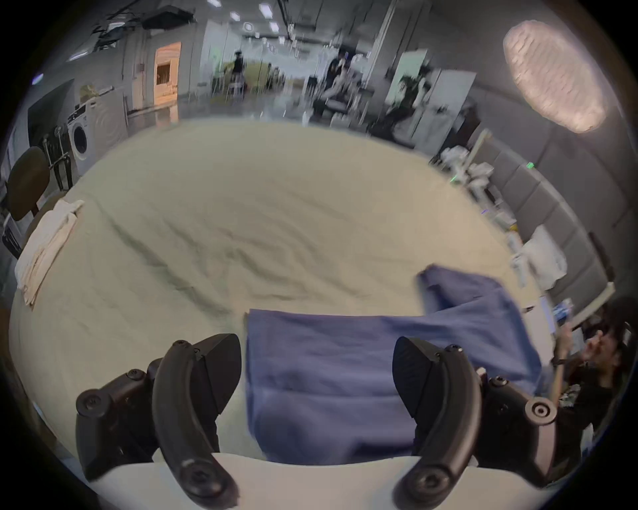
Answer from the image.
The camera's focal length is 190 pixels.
In camera coordinates, the surface at 444,291 has a depth of 244 mm.
Measured in 3D, the distance from the surface at 299,411 to the surface at 251,268 is 159 mm.
Between the surface at 172,136 and the surface at 299,411, the one more in the foreground is the surface at 299,411.
From the lens, the surface at 426,167 is about 675 mm away.
